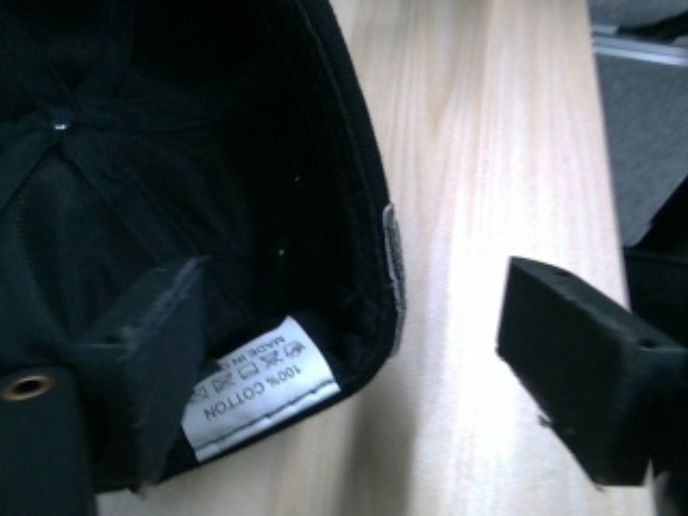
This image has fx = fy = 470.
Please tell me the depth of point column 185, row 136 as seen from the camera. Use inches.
6.5
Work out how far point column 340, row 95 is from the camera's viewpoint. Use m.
0.100
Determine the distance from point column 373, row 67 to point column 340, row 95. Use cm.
11.0
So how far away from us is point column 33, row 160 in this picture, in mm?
158
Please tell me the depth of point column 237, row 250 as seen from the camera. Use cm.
15.5
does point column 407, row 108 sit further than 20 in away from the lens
nope
